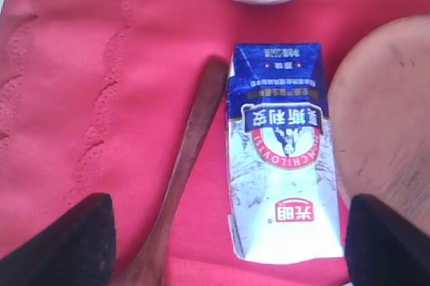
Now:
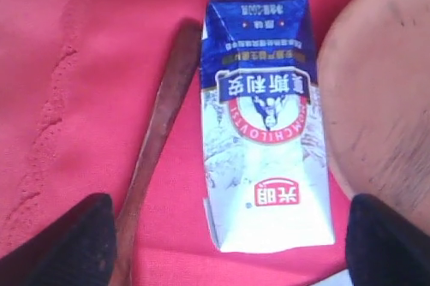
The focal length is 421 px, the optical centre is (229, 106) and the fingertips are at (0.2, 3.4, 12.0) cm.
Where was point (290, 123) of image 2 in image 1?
[306, 151]
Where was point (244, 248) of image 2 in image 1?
[263, 259]
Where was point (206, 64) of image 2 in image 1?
[232, 98]
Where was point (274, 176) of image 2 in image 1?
[291, 196]
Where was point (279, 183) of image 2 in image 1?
[296, 203]
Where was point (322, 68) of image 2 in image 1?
[332, 102]
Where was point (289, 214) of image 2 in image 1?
[304, 229]
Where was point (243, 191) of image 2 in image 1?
[265, 208]
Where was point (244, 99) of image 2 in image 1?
[266, 129]
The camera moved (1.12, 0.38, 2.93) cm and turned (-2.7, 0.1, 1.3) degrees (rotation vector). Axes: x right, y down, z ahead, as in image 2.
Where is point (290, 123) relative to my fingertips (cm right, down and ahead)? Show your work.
Match in image 1: (306, 151)
Lens distortion: small
Without the rotation = (306, 151) rotated by (2.7, -0.1, -1.3) degrees = (306, 129)
Shift in x = 306 − 290 = 16 px
Pixels from centre = 306 − 229 = 77 px
Depth = (focal length × move right − pixels from centre × move ahead) / shift = (421 × 1.12 − 77 × 2.93) / 16 = (471.52 − 225.61) / 16 = 245.91 / 16 = 15.4 cm
Right of the camera = (x − centre x) × depth / focal length = (290 − 229) × 15.4 / 421 = 2.2 cm
Down from the camera = (y − centre y) × depth / focal length = (123 − 106) × 15.4 / 421 = 0.6 cm
Offset = (right, down, depth) − fingertips = (2.2, 0.6, 15.4) − (0.2, 3.4, 12.0) = (2.0, -2.8, 3.4) cm
Would the fingertips close on that exact spot? no
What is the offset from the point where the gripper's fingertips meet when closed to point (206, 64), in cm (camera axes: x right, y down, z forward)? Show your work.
Match in image 1: (232, 98)
Lens distortion: small
Without the rotation = (232, 98) rotated by (2.7, -0.1, -1.3) degrees = (231, 78)
Shift in x = 231 − 206 = 25 px
Pixels from centre = 231 − 229 = 2 px
Depth = (focal length × move right − pixels from centre × move ahead) / shift = (421 × 1.12 − 2 × 2.93) / 25 = (471.52 − 5.86) / 25 = 465.66 / 25 = 18.6 cm
Right of the camera = (x − centre x) × depth / focal length = (206 − 229) × 18.6 / 421 = -1.0 cm
Down from the camera = (y − centre y) × depth / focal length = (64 − 106) × 18.6 / 421 = -1.9 cm
Offset = (right, down, depth) − fingertips = (-1.0, -1.9, 18.6) − (0.2, 3.4, 12.0) = (-1.2, -5.3, 6.6) cm
Would the fingertips close on that exact spot? no
